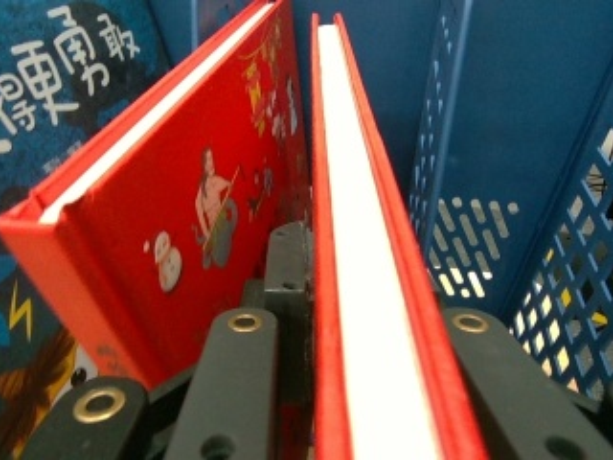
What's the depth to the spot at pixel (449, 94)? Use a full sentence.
The camera sees the spot at pixel (449, 94) at a depth of 5.0 in.
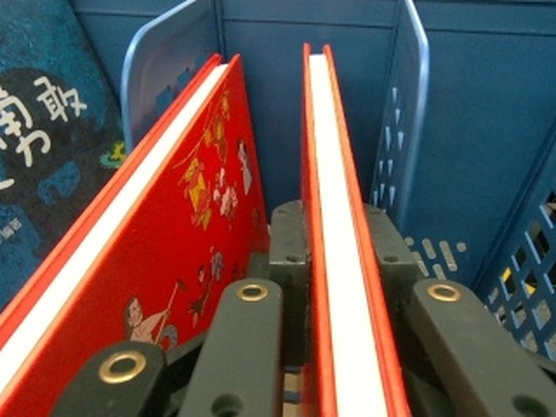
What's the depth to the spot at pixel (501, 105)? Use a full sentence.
The camera sees the spot at pixel (501, 105) at a depth of 6.8 in.
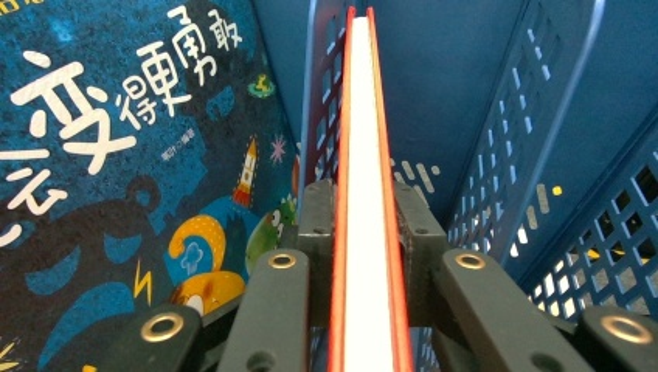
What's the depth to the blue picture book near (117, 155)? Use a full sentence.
The camera sees the blue picture book near (117, 155) at a depth of 5.0 in.
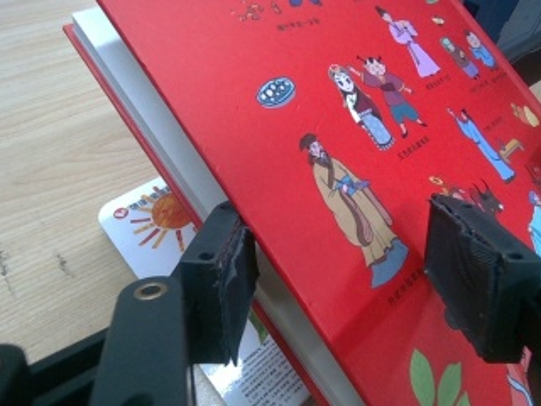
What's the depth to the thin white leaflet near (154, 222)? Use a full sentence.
The camera sees the thin white leaflet near (154, 222) at a depth of 7.0 in.
